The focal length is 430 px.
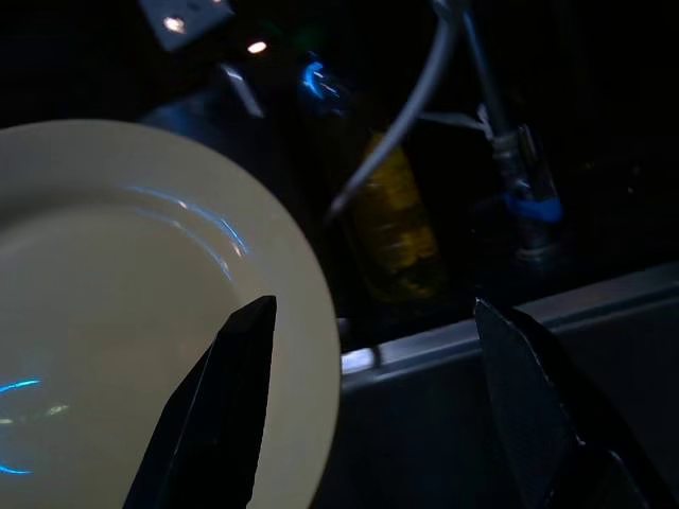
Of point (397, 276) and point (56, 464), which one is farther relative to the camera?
point (397, 276)

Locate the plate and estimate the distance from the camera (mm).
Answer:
[127, 318], 167 mm

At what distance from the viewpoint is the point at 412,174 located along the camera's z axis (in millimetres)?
391

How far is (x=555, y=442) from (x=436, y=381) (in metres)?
0.306

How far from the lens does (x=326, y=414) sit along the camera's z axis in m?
0.151

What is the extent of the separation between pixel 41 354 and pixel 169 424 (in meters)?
0.122

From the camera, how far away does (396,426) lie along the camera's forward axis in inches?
14.52

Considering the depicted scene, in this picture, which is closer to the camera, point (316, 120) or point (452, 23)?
point (452, 23)

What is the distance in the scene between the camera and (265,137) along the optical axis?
1.198ft

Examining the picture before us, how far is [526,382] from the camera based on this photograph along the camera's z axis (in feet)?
0.264

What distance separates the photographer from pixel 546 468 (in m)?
0.071

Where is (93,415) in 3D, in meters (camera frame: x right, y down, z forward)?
(-0.086, 0.059, 0.149)

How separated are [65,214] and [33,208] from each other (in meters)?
0.012

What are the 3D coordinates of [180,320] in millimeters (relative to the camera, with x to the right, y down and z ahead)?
(-63, 30, 171)

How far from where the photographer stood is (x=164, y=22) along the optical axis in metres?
0.422

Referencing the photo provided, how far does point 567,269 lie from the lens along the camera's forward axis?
35.6 cm

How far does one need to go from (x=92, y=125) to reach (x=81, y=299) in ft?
0.222

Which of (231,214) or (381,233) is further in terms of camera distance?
(381,233)
